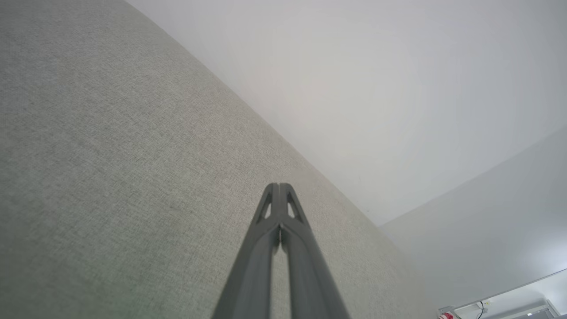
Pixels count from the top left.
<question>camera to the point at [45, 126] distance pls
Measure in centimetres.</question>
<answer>The camera is separated from the point at [45, 126] by 15.0 centimetres.</answer>
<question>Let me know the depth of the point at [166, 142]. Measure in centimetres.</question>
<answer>Along the camera's viewing axis, the point at [166, 142] is 21.9 centimetres out.</answer>
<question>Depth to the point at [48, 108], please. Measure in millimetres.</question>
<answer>Seen from the camera, the point at [48, 108] lies at a depth of 159 millimetres.</answer>
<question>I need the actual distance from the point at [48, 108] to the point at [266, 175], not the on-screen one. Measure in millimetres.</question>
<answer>The vector from the point at [48, 108] to the point at [266, 175] has a length of 224 millimetres.</answer>
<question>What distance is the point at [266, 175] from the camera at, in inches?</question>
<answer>The point at [266, 175] sits 11.9 inches from the camera.</answer>
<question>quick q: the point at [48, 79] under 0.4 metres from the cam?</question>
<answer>Yes.</answer>
